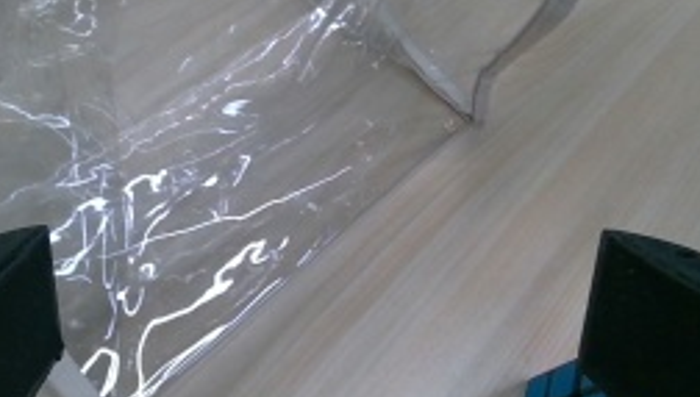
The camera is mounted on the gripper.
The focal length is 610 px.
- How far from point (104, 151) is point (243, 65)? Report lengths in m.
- About 0.087 m, straight-line.
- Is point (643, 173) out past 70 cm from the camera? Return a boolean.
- False
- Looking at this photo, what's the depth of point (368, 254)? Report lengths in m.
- I'd estimate 0.275 m.
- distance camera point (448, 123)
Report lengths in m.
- 0.332 m from the camera.
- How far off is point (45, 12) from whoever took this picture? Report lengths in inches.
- Around 11.3 in.
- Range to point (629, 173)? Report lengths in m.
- It's roughly 0.355 m from the lens.
